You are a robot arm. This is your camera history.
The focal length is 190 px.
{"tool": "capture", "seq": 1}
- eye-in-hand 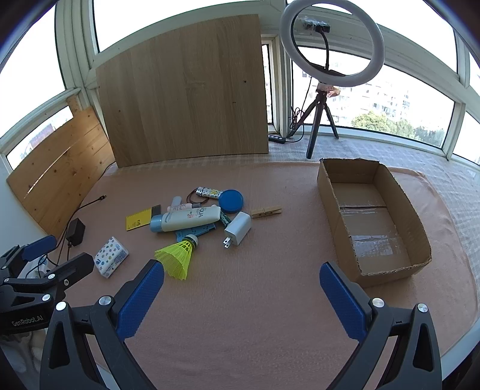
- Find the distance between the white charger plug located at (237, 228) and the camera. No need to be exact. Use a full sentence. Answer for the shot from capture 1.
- Measured from the camera, the white charger plug located at (237, 228) is 0.30 meters away.
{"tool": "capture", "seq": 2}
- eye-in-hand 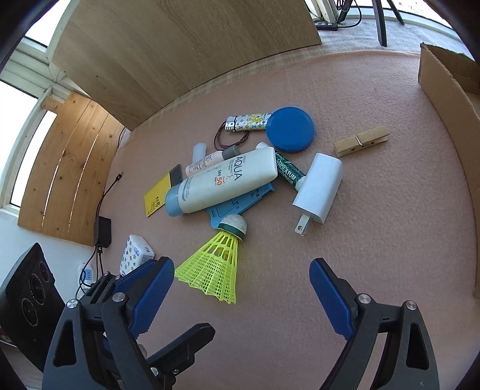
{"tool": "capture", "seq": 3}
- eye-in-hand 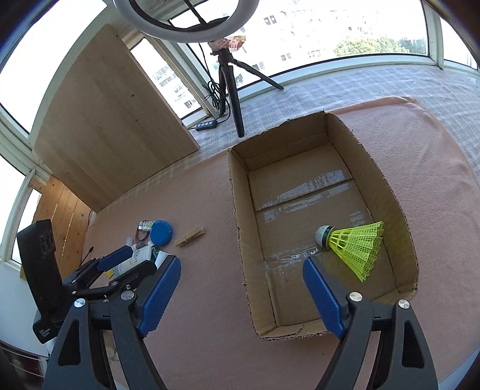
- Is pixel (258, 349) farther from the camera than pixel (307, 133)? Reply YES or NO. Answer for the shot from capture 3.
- NO
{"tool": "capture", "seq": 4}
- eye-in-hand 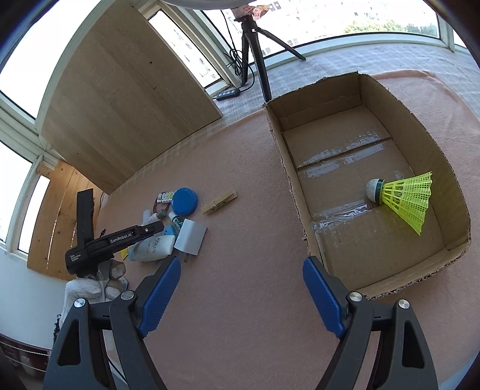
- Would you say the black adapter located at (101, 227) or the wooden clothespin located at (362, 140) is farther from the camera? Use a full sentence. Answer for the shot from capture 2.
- Of the black adapter located at (101, 227) and the wooden clothespin located at (362, 140), the one with the larger depth is the black adapter.
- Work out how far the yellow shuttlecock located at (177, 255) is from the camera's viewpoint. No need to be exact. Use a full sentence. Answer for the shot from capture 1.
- The camera is separated from the yellow shuttlecock located at (177, 255) by 0.25 meters.
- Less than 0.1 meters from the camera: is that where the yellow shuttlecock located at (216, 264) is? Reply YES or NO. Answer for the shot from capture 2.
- NO
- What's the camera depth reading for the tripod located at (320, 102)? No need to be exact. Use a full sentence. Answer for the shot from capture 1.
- Measured from the camera, the tripod located at (320, 102) is 0.41 meters away.
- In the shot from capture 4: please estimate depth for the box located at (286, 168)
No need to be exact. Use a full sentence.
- The picture puts the box located at (286, 168) at a depth of 0.18 meters.
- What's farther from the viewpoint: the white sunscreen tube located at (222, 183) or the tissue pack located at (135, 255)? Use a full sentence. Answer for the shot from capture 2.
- Between the tissue pack located at (135, 255) and the white sunscreen tube located at (222, 183), the one that lies farther from the camera is the tissue pack.
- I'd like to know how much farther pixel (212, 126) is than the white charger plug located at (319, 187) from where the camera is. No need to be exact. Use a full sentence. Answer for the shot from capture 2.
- Depth-wise, pixel (212, 126) exceeds the white charger plug located at (319, 187) by 0.13 meters.
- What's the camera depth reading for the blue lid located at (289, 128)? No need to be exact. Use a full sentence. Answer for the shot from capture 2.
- The z-distance from the camera to the blue lid located at (289, 128) is 0.17 meters.
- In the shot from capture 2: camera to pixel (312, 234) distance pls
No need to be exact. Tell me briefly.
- Looking through the camera, pixel (312, 234) is about 0.15 meters away.
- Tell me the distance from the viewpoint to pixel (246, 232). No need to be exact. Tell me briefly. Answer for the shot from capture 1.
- The distance between the lens and pixel (246, 232) is 0.32 meters.
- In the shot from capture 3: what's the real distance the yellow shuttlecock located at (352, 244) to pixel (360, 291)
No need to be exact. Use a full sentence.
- The yellow shuttlecock located at (352, 244) and pixel (360, 291) sit about 0.07 meters from each other.
